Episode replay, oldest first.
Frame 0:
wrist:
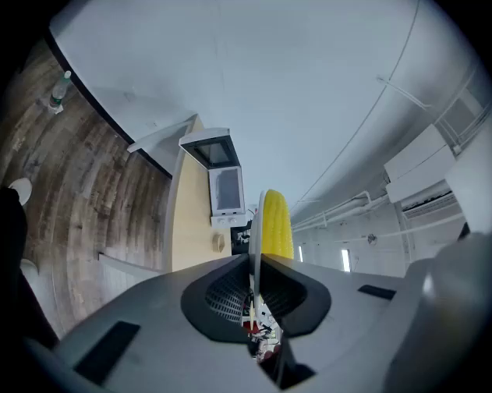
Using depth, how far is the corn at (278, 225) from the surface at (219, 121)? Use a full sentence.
The corn at (278, 225) and the surface at (219, 121) are 844 mm apart.
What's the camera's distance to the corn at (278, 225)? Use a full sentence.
The picture puts the corn at (278, 225) at a depth of 131 mm.
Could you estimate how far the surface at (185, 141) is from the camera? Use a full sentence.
The camera sees the surface at (185, 141) at a depth of 443 mm.
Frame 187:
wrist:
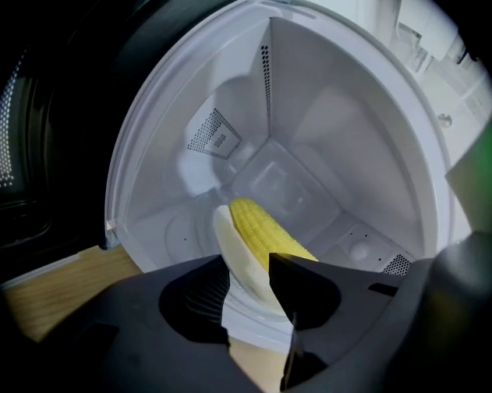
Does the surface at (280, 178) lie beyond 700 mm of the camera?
No.
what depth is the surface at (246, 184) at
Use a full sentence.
The range from the camera to the surface at (246, 184) is 322 mm.
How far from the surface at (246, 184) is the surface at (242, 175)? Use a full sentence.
distance from the surface at (242, 175) to the surface at (246, 184) is roughly 27 mm
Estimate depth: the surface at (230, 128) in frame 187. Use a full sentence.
The distance from the camera to the surface at (230, 128) in frame 187 is 154 mm.
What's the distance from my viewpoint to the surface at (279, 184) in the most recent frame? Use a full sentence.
From the lens, the surface at (279, 184) in the most recent frame is about 306 mm away.
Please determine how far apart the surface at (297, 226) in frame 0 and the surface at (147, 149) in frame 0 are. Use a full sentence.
The 3D distance between the surface at (297, 226) in frame 0 and the surface at (147, 149) in frame 0 comes to 4881 mm.
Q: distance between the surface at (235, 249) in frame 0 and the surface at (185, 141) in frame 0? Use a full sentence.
The segment joining the surface at (235, 249) in frame 0 and the surface at (185, 141) in frame 0 has a length of 1826 mm.
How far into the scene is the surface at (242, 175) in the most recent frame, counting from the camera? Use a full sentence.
The camera is separated from the surface at (242, 175) in the most recent frame by 314 mm.
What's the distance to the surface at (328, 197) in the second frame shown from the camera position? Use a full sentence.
From where the picture was taken, the surface at (328, 197) in the second frame shown is about 280 mm away.
